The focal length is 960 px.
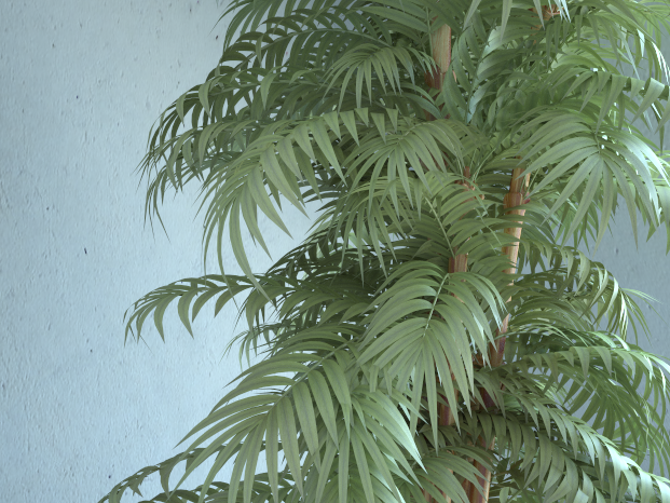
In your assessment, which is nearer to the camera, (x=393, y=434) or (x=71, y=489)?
(x=393, y=434)

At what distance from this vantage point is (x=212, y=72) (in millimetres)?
1395

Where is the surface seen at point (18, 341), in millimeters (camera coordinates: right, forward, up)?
(-677, 2048, -193)

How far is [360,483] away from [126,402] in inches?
52.2

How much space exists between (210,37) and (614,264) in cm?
114

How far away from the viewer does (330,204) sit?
1.50m

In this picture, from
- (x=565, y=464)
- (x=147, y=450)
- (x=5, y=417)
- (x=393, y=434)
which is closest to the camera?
(x=393, y=434)

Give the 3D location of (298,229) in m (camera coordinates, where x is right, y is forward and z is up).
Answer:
(-0.10, 2.52, 0.06)

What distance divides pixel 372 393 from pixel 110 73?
1.38m

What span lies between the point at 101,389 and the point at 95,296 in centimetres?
21

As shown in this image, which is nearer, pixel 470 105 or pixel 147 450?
pixel 470 105

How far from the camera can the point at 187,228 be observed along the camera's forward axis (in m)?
2.30

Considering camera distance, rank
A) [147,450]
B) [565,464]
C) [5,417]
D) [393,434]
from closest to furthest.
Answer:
[393,434], [565,464], [5,417], [147,450]

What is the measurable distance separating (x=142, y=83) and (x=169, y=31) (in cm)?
15

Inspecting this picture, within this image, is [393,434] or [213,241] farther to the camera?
[213,241]

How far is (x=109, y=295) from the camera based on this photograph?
7.15 ft

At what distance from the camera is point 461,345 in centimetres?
107

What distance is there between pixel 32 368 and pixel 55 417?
123mm

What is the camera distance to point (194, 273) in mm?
2321

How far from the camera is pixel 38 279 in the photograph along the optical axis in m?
2.07

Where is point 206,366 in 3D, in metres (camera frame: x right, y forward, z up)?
(-0.32, 2.35, -0.28)

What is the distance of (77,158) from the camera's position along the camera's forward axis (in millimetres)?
2126

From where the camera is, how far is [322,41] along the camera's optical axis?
1.48 metres
